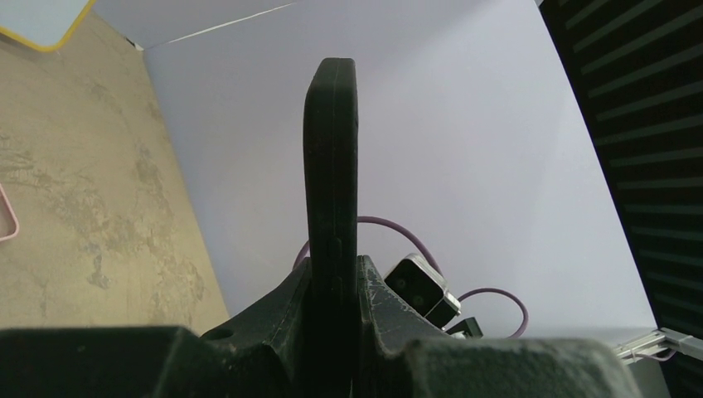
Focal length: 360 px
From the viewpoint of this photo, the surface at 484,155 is 83.0 cm away.
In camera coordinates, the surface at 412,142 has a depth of 82.3 cm.
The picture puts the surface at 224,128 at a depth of 80.3 cm.
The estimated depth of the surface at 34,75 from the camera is 41.4 cm.
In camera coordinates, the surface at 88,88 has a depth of 51.5 cm.
